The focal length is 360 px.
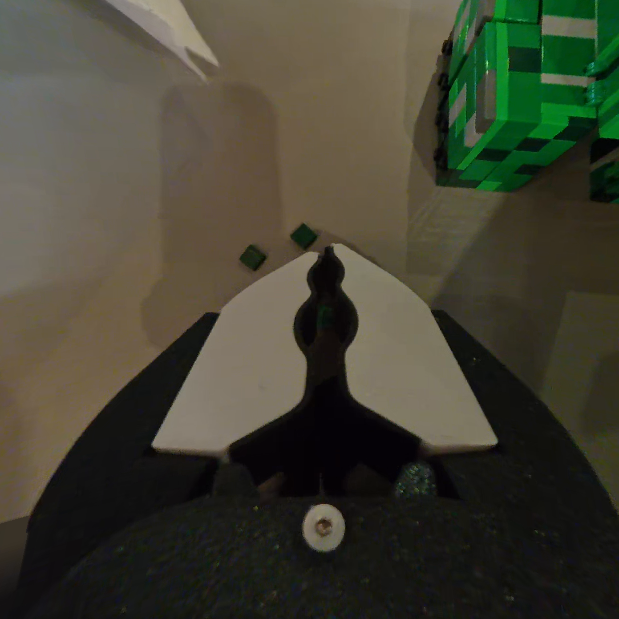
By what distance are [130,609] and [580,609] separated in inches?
2.11

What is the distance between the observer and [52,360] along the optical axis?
0.150 meters

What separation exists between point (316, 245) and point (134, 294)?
0.076 m

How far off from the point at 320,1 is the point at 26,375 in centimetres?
20.2

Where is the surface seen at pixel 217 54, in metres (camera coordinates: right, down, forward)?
(-0.040, -0.116, 0.154)

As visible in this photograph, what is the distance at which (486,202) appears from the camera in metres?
0.143

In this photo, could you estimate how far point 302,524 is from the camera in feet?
0.175

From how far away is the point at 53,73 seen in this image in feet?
0.517

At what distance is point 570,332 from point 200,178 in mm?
164

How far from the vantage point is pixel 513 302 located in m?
0.140

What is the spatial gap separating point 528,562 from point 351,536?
2.3 cm

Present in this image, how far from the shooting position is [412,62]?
14.8cm

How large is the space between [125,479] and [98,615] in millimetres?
19

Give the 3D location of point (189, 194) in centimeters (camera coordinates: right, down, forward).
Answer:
(-5.0, -5.0, 15.1)

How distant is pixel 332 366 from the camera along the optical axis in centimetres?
14.3

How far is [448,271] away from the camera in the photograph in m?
0.142

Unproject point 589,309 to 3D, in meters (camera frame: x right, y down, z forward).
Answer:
(0.113, -0.001, 0.137)

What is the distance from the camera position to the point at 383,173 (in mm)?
146
